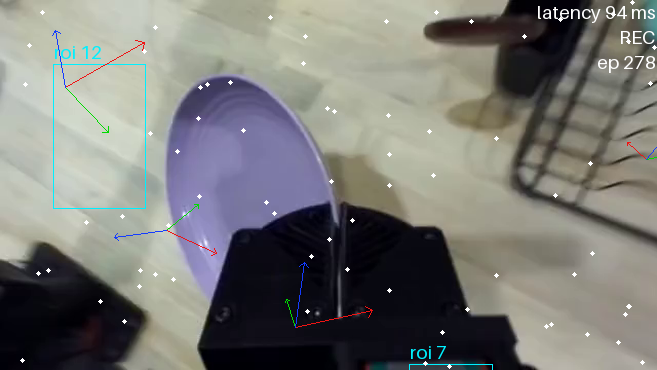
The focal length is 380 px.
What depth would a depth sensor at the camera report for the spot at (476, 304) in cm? Roughly 40.3 centimeters.
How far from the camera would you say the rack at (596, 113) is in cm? Roughly 40.3 centimeters.
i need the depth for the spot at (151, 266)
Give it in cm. Roughly 48.6 centimeters.
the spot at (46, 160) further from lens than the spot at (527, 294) Yes.
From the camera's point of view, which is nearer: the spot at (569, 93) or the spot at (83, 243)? The spot at (569, 93).
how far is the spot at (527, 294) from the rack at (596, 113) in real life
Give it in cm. Roughly 20.8 centimeters.
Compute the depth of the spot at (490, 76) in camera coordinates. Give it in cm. Roughly 43.3 centimeters.
